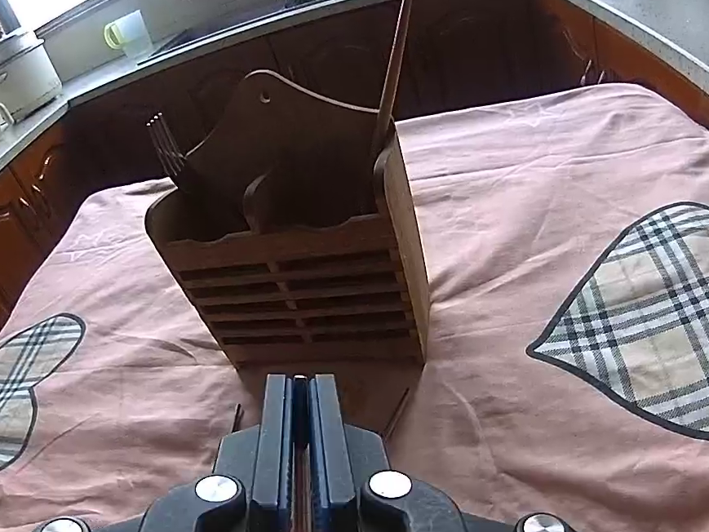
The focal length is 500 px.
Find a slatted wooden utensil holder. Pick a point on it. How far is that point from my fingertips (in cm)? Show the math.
Where the fingertips would meet: at (298, 397), depth ~ 12.9 cm
Slatted wooden utensil holder: at (321, 275), depth ~ 28.0 cm
Forward = object depth - fingertip depth = 28.0 - 12.9 = 15.1 cm
Right of the fingertips ~ 1.4 cm
Down from the fingertips ~ -2.7 cm
Distance = sqrt(forward**2 + right**2 + down**2) = sqrt(15.1**2 + 1.4**2 + (-2.7)**2) = 15.4 cm
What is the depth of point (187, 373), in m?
0.37
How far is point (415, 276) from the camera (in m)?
0.29
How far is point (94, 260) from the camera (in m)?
0.57
